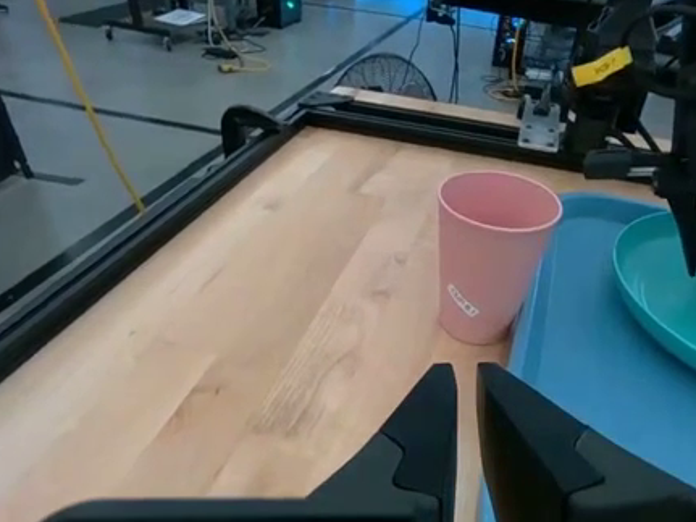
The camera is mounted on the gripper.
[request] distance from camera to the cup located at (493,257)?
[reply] 33.0 centimetres
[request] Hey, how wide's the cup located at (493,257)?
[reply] 6.7 centimetres
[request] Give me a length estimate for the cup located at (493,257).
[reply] 12.0 centimetres
